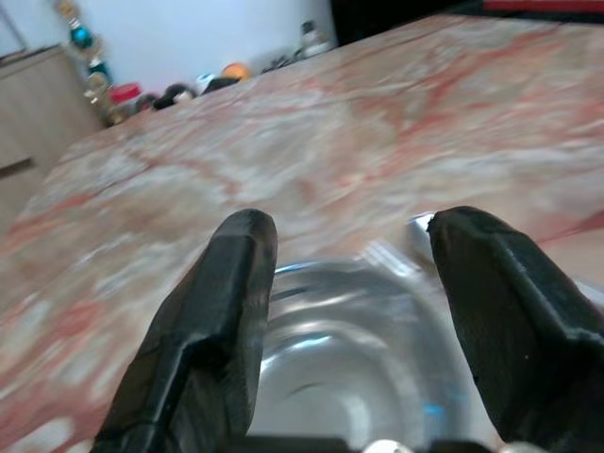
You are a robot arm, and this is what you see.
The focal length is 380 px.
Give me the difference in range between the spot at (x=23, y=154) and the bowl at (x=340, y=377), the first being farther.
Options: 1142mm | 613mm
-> 613mm
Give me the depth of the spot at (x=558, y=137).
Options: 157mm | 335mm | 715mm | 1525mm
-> 335mm
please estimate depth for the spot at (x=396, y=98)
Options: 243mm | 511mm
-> 511mm
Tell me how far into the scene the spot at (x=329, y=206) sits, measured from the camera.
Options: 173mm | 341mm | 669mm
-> 341mm
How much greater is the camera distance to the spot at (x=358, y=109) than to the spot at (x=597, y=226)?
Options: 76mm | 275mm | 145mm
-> 275mm
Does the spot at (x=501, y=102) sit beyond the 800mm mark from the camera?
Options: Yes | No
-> No
